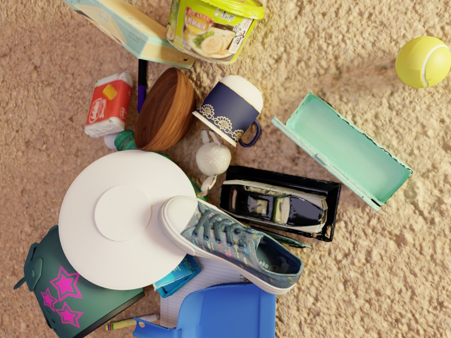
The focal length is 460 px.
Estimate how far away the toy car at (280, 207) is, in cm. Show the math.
Opposite edges: (220, 192), (336, 213)
Physical size ≈ 18.1 cm
Apparent size = √((336 - 220)² + (213 - 192)²) = 118 px
Distance from the camera = focal length · physical size / apparent size = 460 · 18.1 / 118 = 70.6 cm
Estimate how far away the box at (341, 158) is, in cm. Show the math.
Opposite edges: (296, 108), (395, 192)
Physical size ≈ 18.0 cm
Apparent size = √((395 - 296)² + (192 - 108)²) = 130 px
Distance from the camera = focal length · physical size / apparent size = 460 · 18.0 / 130 = 63.7 cm
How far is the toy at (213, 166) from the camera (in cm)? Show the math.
Opposite edges: (202, 129), (202, 197)
Physical size ≈ 11.1 cm
Apparent size = 197 - 129 = 68 px
Distance from the camera = focal length · physical size / apparent size = 460 · 11.1 / 68 = 75.1 cm
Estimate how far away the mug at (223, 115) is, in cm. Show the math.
Opposite edges: (210, 92), (260, 133)
Physical size ≈ 10.2 cm
Apparent size = √((260 - 210)² + (133 - 92)²) = 65 px
Distance from the camera = focal length · physical size / apparent size = 460 · 10.2 / 65 = 72.2 cm
